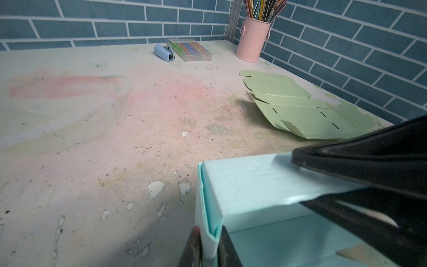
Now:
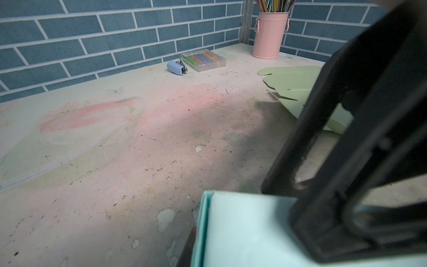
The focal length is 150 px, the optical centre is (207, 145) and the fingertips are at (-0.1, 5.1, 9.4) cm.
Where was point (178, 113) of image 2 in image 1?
[165, 98]
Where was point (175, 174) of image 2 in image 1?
[163, 153]
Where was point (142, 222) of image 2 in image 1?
[135, 190]
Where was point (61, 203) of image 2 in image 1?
[50, 170]
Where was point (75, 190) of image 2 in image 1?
[63, 159]
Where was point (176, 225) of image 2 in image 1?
[164, 194]
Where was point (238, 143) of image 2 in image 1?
[219, 133]
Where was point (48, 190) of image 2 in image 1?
[33, 157]
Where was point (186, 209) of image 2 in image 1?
[173, 181]
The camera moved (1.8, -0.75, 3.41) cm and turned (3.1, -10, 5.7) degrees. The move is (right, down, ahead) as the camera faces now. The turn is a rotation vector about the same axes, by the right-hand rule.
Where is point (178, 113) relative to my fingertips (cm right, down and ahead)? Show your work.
Same point in image 1: (165, 98)
Lens distortion: small
Without the rotation = (165, 98) rotated by (-3.1, 10, -5.7) degrees = (189, 111)
Shift in x = 189 − 178 = 11 px
Pixels from centre = 189 − 207 = -18 px
Depth = (focal length × move right − pixels from centre × move ahead) / shift = (150 × 1.8 − (-18) × 3.41) / 11 = (270 − (-61.38)) / 11 = 331.38 / 11 = 30.1 cm
Right of the camera ≈ -6.0 cm
Down from the camera ≈ -6.1 cm
From the fingertips = (right, down, depth) − fingertips = (-6.0, -6.1, 30.1) − (-0.1, 5.1, 9.4) = (-5.9, -11.2, 20.7) cm
Is that point where the fingertips would close? no
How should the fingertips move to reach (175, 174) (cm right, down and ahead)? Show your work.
Same point in image 1: (163, 153)
Lens distortion: small
Without the rotation = (163, 153) rotated by (-3.1, 10, -5.7) degrees = (191, 164)
Shift in x = 191 − 175 = 16 px
Pixels from centre = 191 − 207 = -16 px
Depth = (focal length × move right − pixels from centre × move ahead) / shift = (150 × 1.8 − (-16) × 3.41) / 16 = (270 − (-54.56)) / 16 = 324.56 / 16 = 20.3 cm
Right of the camera ≈ -4.4 cm
Down from the camera ≈ 3.7 cm
From the fingertips = (right, down, depth) − fingertips = (-4.4, 3.7, 20.3) − (-0.1, 5.1, 9.4) = (-4.3, -1.4, 10.9) cm
Is that point where the fingertips would close? no
